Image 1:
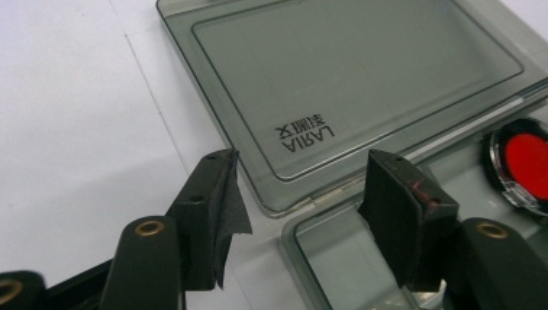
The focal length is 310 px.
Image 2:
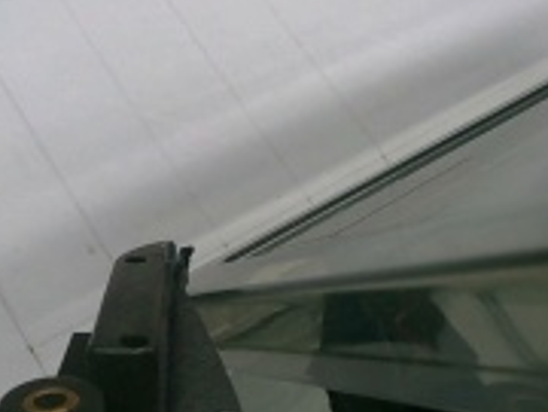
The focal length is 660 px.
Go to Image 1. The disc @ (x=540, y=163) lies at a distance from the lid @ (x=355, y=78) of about 116 millimeters.
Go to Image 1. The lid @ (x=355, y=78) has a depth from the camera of 191 millimeters.
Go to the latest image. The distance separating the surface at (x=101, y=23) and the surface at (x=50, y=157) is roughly 50 millimeters.
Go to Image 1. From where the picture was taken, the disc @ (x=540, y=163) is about 182 millimeters away.
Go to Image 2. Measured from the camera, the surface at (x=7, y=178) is 178 millimeters away.
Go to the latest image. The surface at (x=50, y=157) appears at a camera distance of 184 millimeters.
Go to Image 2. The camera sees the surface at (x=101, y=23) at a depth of 208 millimeters.
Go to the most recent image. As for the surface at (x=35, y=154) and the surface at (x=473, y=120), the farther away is the surface at (x=473, y=120).
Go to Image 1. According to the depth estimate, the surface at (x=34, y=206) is 134 millimeters from the camera.
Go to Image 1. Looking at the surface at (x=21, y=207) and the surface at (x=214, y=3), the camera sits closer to the surface at (x=21, y=207).
